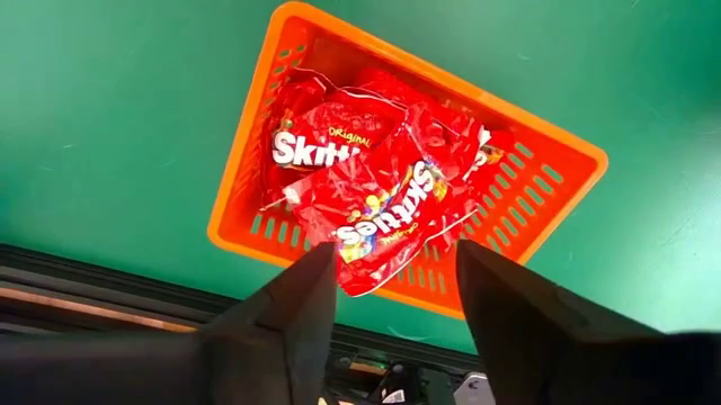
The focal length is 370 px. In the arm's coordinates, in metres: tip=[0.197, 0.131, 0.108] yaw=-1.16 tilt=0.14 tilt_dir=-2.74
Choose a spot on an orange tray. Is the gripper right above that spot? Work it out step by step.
Orange tray: at (554, 167)
Spot straight below the gripper: (382, 175)
Error right in the picture ≈ 0.085 m
Error up in the picture ≈ -0.002 m
Picture right, in the arm's axes = (cos(yaw), sin(yaw)) = (cos(-1.16), sin(-1.16)) = (0.399, -0.917)
Picture up, in the arm's axes = (-sin(yaw), cos(yaw)) = (0.917, 0.399)
Move = error right × picture right + error up × picture up = 0.085 × (0.399, -0.917) + (-0.002) × (0.917, 0.399) = (0.032, -0.079) m
Target = tip + move = (0.197, 0.131) + (0.032, -0.079) = (0.229, 0.052) m
Distance to move = √(0.032² + (-0.079)²) = 0.085 m
Lined up (within 0.02 m)? 0.085 ≥ 0.02, so no
